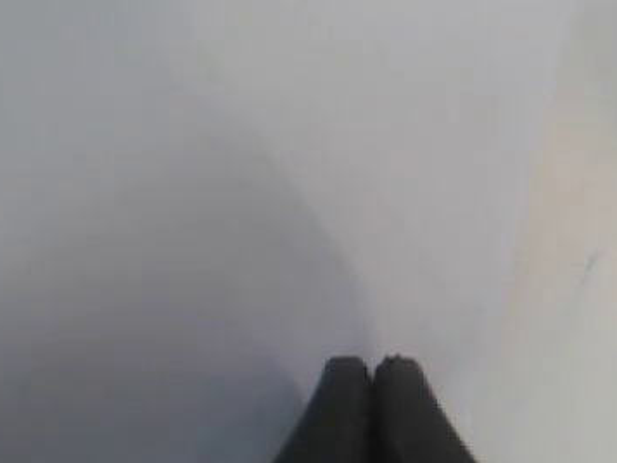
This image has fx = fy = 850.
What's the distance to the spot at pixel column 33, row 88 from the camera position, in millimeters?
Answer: 98 millimeters from the camera.
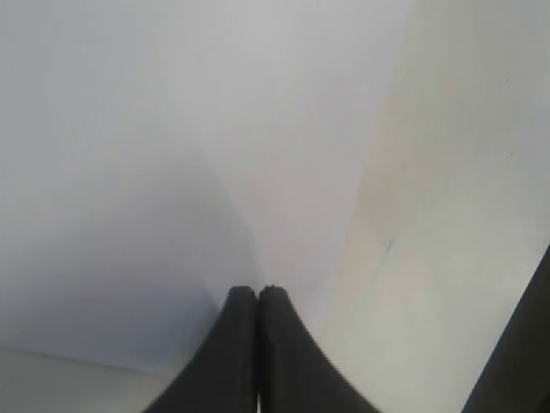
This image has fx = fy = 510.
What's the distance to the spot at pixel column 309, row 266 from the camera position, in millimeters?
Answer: 142 millimeters from the camera.
